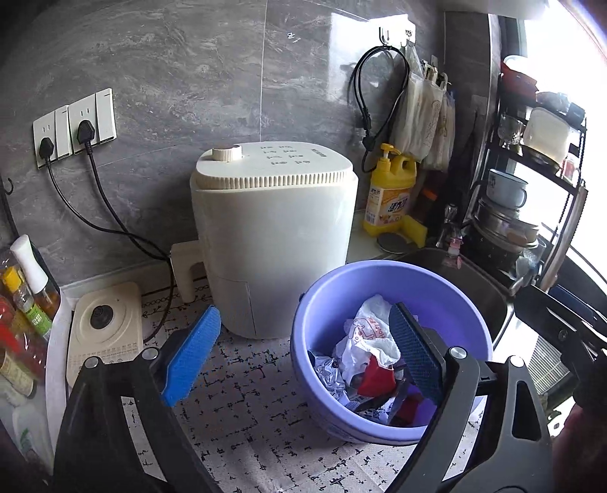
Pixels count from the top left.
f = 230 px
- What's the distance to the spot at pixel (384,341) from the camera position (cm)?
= 20.7
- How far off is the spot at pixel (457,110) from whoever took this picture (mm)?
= 505
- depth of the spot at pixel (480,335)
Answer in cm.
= 16.9
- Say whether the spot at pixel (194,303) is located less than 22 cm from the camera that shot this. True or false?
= False
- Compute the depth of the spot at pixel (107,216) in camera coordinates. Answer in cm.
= 30.7
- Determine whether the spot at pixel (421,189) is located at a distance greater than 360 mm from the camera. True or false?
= True
